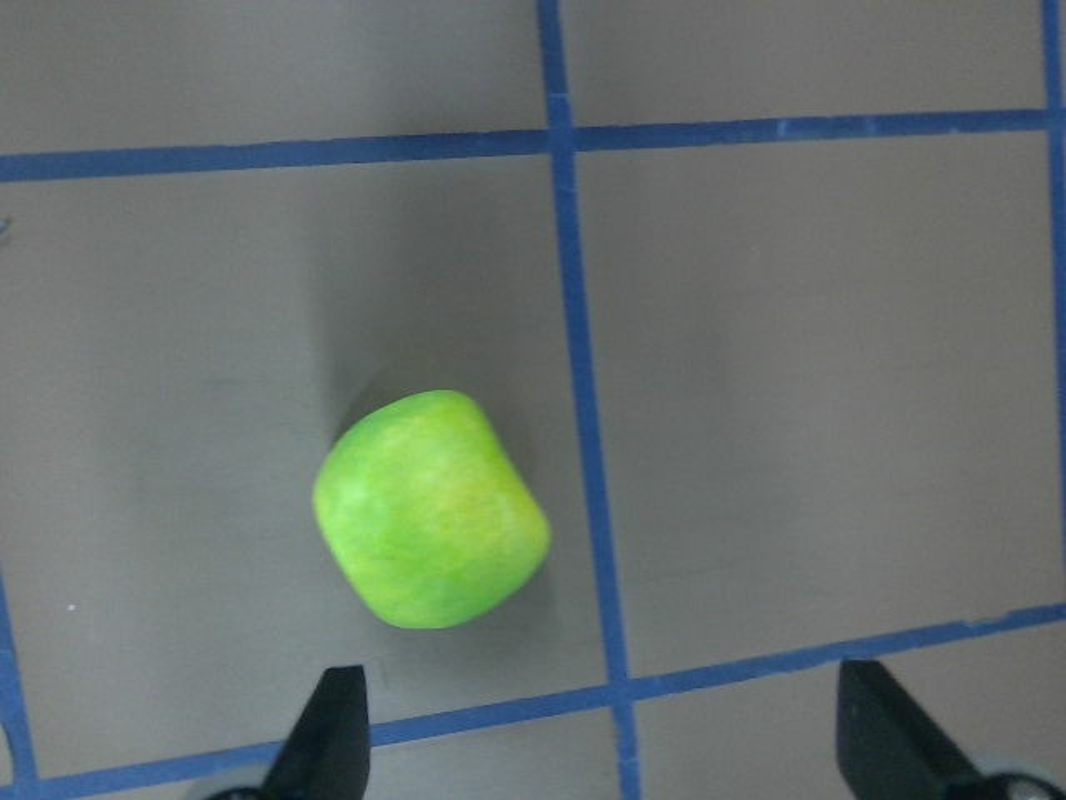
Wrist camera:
**Looking at the picture, what's the actual width of the lime green apple, in mm? Return JSON.**
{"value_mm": 65}

